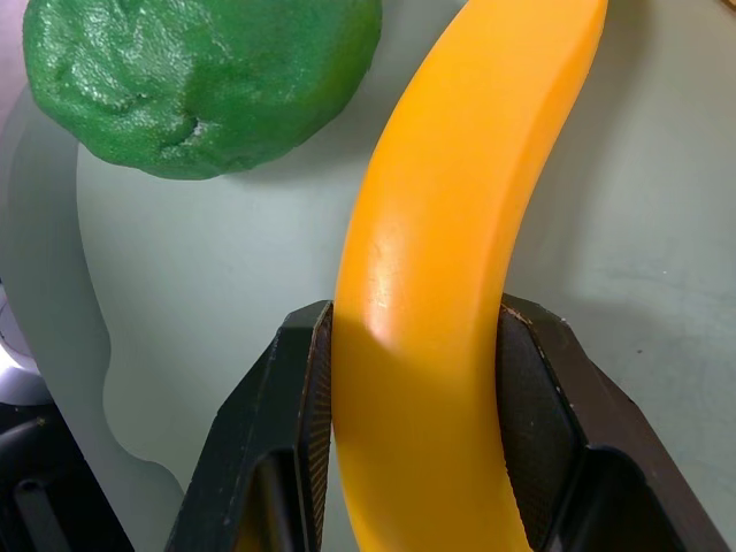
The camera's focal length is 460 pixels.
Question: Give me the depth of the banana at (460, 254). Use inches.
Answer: About 3.2 in.

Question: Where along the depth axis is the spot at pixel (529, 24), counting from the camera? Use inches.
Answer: About 3.3 in.

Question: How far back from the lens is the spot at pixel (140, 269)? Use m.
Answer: About 0.131 m.

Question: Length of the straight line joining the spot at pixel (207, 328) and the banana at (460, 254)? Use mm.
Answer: About 78 mm.

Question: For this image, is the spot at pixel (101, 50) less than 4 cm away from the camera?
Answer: No.

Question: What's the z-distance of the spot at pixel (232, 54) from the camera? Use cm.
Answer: About 8.3 cm.

